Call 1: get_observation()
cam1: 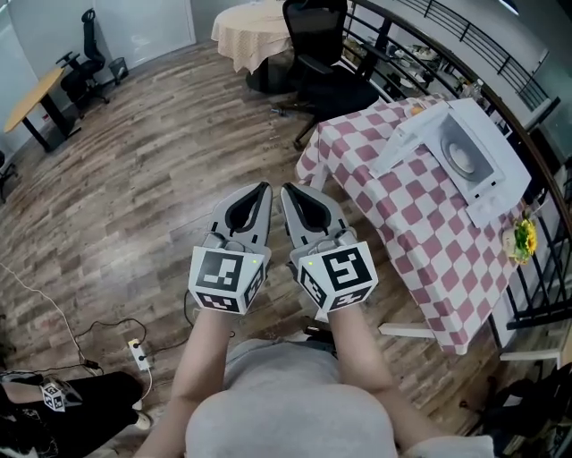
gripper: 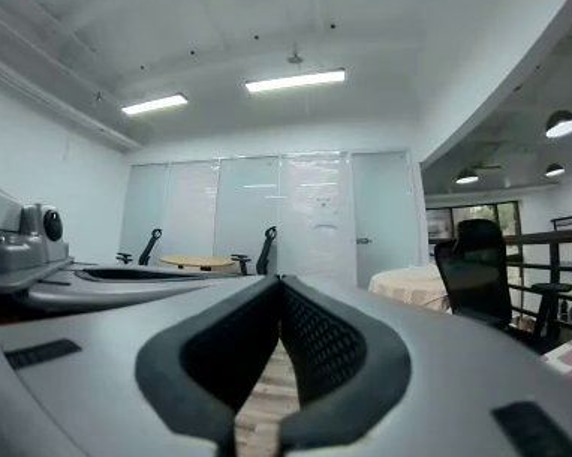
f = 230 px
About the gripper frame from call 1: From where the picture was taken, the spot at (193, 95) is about 3.48 m away.
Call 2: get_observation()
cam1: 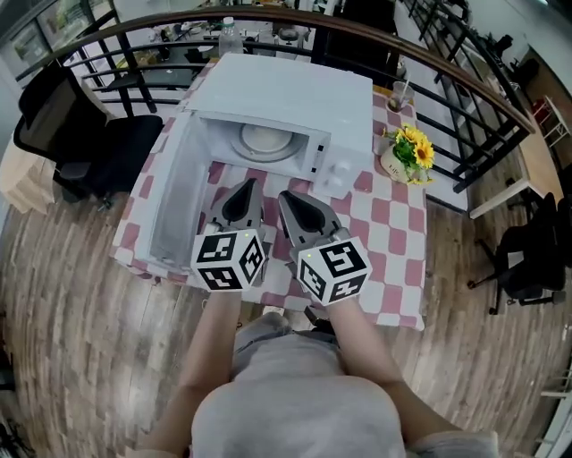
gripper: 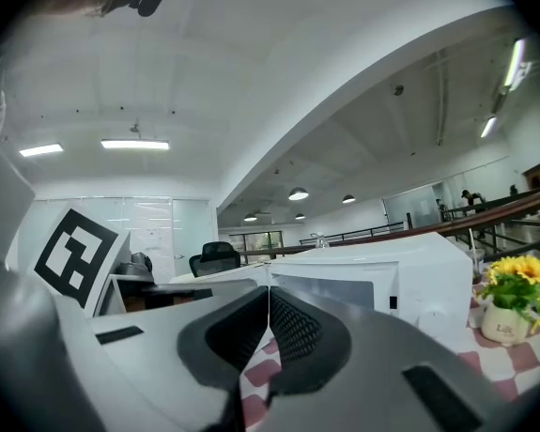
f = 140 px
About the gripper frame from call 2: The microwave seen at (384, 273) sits 0.17 m from the camera.
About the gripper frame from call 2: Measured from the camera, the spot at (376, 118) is 2.16 m away.
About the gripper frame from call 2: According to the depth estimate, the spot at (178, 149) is 2.90 m from the camera.
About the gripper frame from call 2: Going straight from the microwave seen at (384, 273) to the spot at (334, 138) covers 3.51 m.
